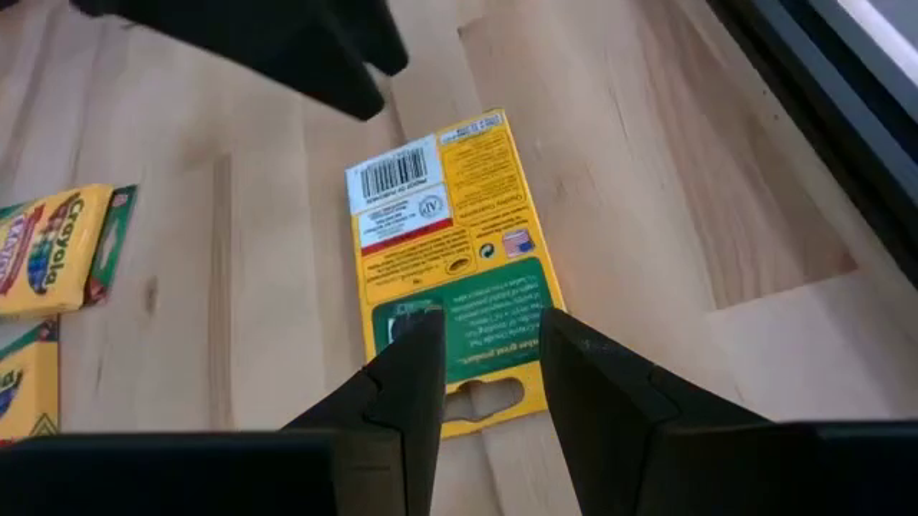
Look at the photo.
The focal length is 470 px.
What's the lateral misalignment of the yellow-and-green crayon box seen at [30, 413] relative to the jaws? Roughly is fine.
201 mm to the left.
If we only count the gripper's forward direction, how far is the yellow-and-green crayon box seen at [30, 413] from the fingertips? Roughly is fine.
73 mm.
